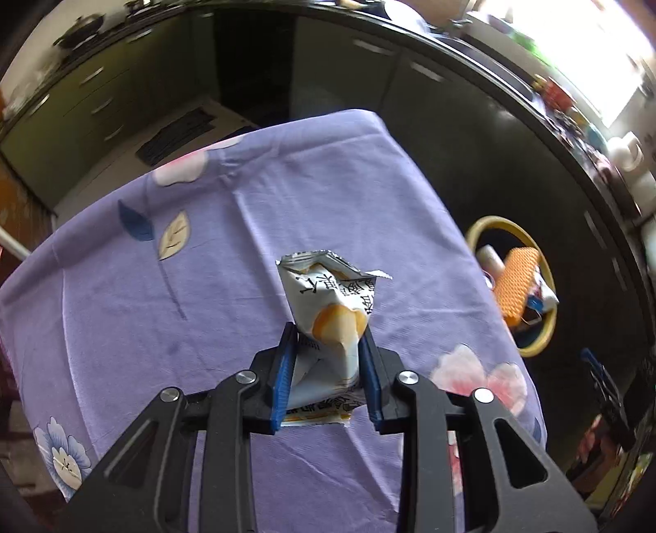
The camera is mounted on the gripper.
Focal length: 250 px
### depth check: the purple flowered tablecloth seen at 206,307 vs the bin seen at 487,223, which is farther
the bin

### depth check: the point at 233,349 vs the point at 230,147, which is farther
the point at 230,147

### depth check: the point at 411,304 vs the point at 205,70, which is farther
the point at 205,70

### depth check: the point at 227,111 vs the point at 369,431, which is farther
the point at 227,111

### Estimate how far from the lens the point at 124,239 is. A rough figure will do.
about 207 mm

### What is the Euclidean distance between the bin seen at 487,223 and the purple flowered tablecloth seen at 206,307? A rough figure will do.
about 404 mm

